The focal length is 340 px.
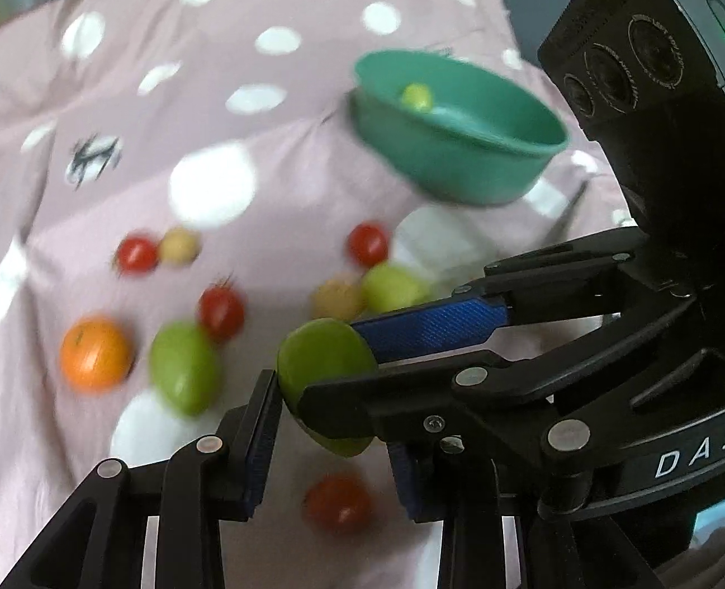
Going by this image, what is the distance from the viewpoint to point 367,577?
0.118 metres

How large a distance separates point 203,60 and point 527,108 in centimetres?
43.6

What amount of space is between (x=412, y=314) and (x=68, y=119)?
20.48 inches

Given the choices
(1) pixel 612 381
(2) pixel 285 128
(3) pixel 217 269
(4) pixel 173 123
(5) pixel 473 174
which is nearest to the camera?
(1) pixel 612 381

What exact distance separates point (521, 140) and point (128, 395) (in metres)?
0.416

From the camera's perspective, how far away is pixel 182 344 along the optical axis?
0.148 metres

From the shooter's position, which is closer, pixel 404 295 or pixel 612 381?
pixel 612 381

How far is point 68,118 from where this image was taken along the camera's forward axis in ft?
0.983

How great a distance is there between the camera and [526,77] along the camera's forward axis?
0.561 meters

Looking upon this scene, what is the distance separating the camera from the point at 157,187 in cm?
21.3

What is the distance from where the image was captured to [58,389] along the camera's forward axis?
135 millimetres

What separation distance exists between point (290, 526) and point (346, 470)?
40 mm

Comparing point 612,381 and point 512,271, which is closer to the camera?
point 612,381

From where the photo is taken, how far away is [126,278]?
0.194 metres

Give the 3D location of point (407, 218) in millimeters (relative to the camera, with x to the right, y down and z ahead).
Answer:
(30, -50, 225)

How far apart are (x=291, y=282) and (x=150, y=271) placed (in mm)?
99

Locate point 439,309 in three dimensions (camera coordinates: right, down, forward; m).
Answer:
(0.027, 0.005, 0.118)

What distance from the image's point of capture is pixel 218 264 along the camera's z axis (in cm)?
21.3

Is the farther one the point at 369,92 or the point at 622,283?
the point at 369,92

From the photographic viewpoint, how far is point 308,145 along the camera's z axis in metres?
0.260

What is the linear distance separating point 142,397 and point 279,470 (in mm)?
86

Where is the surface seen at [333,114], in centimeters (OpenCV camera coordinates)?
(-2.3, -15.8, 27.4)

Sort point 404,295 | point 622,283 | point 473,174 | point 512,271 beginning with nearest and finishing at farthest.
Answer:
point 622,283 → point 512,271 → point 404,295 → point 473,174
